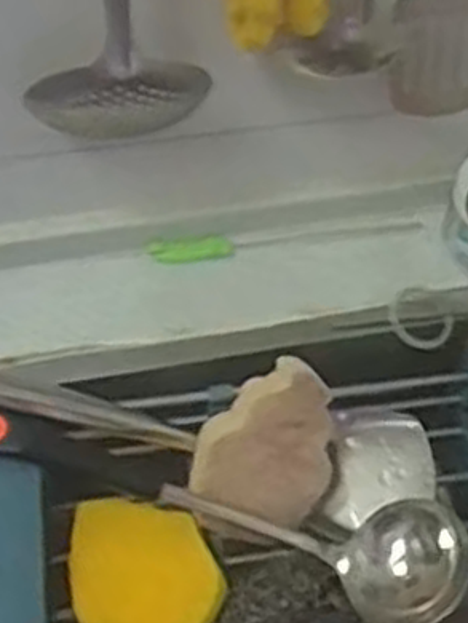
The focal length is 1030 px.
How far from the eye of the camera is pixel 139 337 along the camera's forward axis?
0.73m

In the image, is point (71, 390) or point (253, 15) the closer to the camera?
point (253, 15)

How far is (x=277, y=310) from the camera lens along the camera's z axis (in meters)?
0.74

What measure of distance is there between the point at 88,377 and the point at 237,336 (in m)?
0.11

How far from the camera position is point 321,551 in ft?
2.33

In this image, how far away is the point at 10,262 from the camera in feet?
2.43

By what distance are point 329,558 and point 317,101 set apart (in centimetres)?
30.7

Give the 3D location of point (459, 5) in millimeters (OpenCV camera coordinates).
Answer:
(147, -198, 645)

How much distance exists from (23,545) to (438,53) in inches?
15.52

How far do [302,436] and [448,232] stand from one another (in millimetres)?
193

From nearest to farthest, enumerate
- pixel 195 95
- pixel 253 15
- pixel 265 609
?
pixel 253 15, pixel 195 95, pixel 265 609

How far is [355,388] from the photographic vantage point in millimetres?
746

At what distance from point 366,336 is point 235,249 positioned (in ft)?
0.38

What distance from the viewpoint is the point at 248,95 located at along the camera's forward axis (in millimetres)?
679

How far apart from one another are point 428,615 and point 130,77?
1.251 ft

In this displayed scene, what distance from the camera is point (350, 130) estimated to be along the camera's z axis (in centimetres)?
72.9

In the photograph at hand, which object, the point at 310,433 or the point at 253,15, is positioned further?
the point at 310,433

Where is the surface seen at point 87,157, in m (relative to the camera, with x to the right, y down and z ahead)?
(-0.100, -0.104, 0.693)

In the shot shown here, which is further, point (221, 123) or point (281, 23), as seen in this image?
point (221, 123)

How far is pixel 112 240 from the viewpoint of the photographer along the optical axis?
0.75 metres

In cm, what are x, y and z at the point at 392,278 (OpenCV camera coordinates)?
(11.8, -2.4, 76.3)

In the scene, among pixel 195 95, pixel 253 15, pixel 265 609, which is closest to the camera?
pixel 253 15

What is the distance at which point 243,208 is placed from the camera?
76.0 cm
